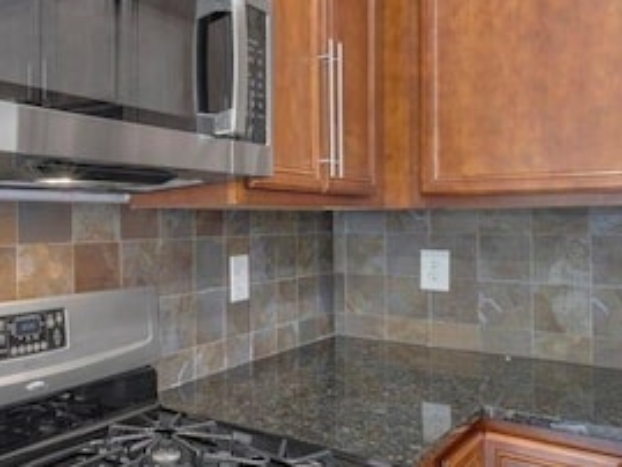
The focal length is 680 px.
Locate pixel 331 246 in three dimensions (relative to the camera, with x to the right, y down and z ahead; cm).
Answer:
(5, 4, 239)

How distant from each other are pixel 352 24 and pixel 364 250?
2.76ft

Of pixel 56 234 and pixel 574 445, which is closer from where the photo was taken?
pixel 56 234

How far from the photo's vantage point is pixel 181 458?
3.84 ft

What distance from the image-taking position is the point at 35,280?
48.9 inches

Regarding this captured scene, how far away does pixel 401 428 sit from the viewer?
1.43 m

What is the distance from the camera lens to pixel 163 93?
3.38ft

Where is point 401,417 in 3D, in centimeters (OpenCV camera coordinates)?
(17, 38, 151)

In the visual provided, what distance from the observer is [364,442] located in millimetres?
1341

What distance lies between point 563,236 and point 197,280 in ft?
3.39

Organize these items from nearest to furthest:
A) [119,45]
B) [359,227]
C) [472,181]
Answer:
[119,45]
[472,181]
[359,227]

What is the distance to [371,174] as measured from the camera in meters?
1.86

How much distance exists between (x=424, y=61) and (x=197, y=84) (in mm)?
950

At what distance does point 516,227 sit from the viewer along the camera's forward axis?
84.4 inches

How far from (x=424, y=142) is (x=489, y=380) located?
627 mm

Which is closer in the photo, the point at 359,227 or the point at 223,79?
the point at 223,79

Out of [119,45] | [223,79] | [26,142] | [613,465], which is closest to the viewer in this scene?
[26,142]

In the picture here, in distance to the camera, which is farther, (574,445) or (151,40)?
(574,445)

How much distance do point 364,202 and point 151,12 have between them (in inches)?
37.7

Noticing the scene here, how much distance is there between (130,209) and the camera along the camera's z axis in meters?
1.48

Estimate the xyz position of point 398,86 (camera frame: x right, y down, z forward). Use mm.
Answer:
(215, -398, 1927)

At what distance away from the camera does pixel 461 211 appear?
7.26 feet

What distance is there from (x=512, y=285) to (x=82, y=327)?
1.32 meters
